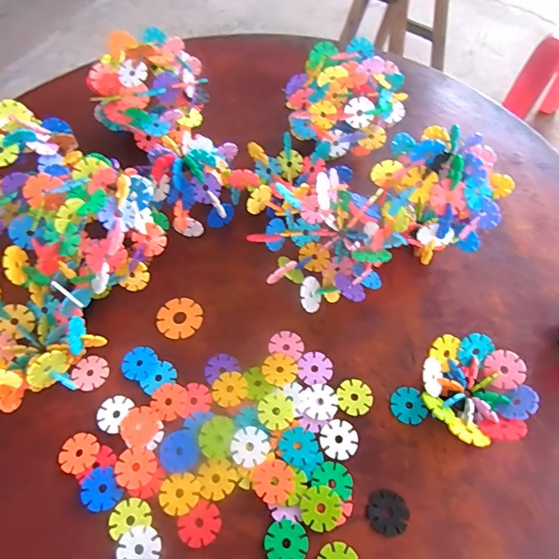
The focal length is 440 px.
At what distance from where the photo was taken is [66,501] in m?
0.350

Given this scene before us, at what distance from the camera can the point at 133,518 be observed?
34.5 centimetres

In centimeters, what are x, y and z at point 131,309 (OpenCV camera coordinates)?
(-14.7, 3.0, 44.0)

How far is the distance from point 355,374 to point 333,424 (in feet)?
0.168

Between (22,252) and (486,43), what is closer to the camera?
(22,252)

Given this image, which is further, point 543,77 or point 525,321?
point 543,77

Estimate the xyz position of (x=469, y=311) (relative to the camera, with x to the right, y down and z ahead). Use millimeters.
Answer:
(189, 31, 439)

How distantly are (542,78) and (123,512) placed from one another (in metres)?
1.051

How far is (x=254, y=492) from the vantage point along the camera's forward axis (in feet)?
1.153

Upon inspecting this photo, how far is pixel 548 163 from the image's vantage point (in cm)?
53.5

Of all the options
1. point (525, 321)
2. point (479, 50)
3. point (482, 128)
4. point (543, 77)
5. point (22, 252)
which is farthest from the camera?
point (479, 50)

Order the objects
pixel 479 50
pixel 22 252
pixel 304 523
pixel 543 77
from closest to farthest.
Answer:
pixel 304 523 < pixel 22 252 < pixel 543 77 < pixel 479 50

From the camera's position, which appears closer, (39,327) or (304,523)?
(304,523)

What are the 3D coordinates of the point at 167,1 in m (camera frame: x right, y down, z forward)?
(-0.424, -1.054, 1.677)

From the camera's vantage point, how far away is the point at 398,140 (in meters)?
0.437

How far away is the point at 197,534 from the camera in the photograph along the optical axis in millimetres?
338

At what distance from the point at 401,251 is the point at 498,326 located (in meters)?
0.120

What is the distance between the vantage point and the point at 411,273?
462 mm

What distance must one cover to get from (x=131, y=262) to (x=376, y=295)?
24.0 cm

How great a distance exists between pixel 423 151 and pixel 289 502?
0.316m

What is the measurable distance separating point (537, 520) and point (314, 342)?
0.224 m

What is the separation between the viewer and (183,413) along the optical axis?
0.385 m

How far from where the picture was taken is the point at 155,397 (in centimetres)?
39.1
